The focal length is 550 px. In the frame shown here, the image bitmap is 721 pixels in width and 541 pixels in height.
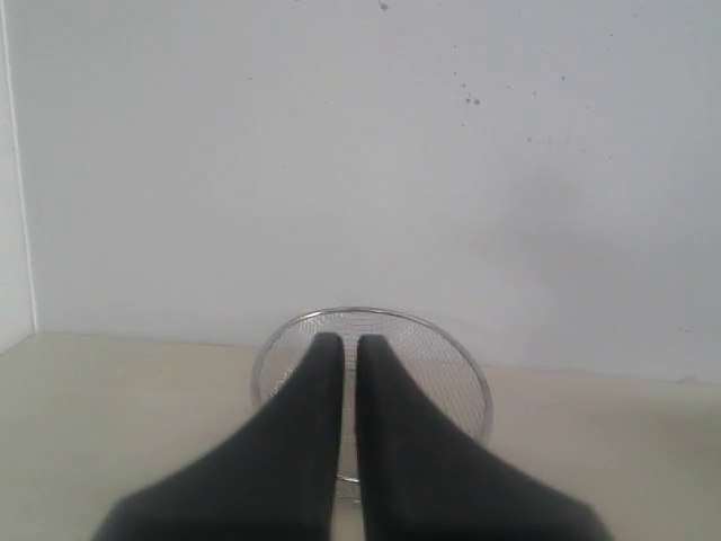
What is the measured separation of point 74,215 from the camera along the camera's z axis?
684mm

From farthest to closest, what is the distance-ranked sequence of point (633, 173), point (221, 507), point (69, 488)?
1. point (633, 173)
2. point (69, 488)
3. point (221, 507)

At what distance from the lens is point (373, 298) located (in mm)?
685

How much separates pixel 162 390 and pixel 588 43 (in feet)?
1.912

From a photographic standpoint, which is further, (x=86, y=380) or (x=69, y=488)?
(x=86, y=380)

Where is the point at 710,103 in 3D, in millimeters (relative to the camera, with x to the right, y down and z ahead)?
(366, -148, 582)

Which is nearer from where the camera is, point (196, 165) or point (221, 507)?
point (221, 507)

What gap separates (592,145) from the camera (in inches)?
23.75

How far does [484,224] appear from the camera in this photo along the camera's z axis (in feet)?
2.098

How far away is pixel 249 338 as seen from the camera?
71.6 centimetres

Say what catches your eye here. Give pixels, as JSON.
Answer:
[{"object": "mesh bowl", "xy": [451, 372]}]

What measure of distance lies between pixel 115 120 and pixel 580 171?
528 mm

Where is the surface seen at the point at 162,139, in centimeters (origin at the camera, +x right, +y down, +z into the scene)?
(-22.6, -12.3, 64.5)

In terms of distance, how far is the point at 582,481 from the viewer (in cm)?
48.7

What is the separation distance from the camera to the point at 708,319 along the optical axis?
0.652 meters

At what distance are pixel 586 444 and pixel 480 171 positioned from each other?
0.978 ft

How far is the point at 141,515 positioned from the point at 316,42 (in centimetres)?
59.3

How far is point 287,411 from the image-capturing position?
0.281ft
